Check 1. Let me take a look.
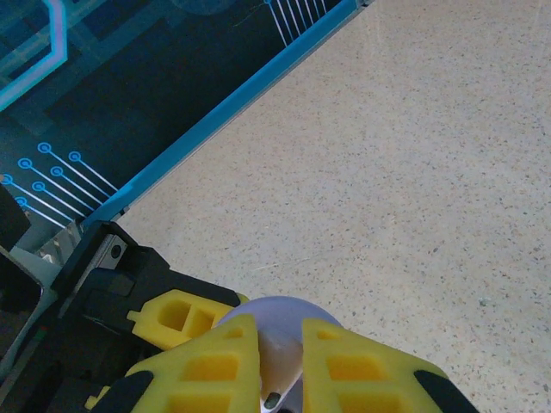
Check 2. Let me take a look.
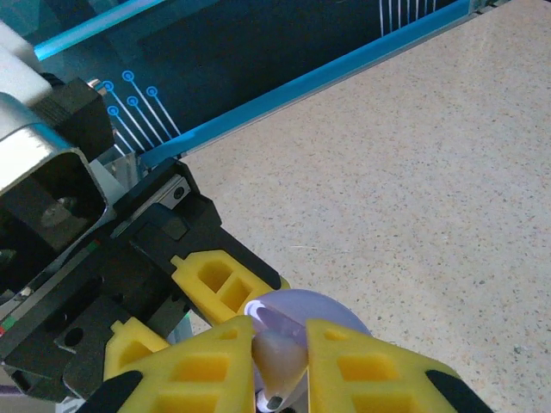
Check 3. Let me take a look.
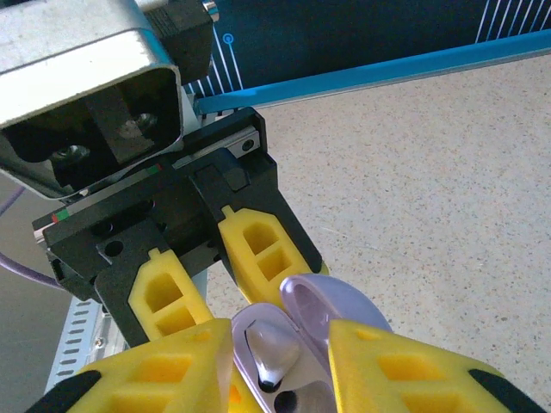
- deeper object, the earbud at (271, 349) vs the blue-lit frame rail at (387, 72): the blue-lit frame rail
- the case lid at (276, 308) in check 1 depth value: 10.2 centimeters
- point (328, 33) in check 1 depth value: 65.0 centimeters
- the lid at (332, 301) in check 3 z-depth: 9.0 centimeters
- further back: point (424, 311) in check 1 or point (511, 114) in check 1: point (511, 114) in check 1
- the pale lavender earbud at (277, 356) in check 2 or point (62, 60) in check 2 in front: the pale lavender earbud at (277, 356) in check 2
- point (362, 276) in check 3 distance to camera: 36.7 centimeters
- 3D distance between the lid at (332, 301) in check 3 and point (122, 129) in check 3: 7.1 centimeters
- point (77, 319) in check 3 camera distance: 39.1 centimeters
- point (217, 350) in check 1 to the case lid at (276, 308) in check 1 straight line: 3.3 centimeters
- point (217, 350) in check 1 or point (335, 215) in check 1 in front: point (217, 350) in check 1
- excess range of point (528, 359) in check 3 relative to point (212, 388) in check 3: 22.6 centimeters
